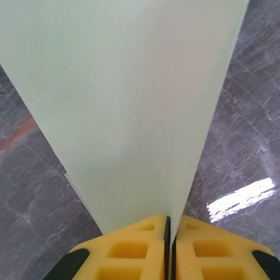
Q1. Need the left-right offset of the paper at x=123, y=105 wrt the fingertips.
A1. 1.8 cm to the left.

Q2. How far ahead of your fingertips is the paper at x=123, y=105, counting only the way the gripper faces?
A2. Approx. 1.5 cm.

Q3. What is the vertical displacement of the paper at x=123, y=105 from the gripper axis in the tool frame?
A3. 4.6 cm up.

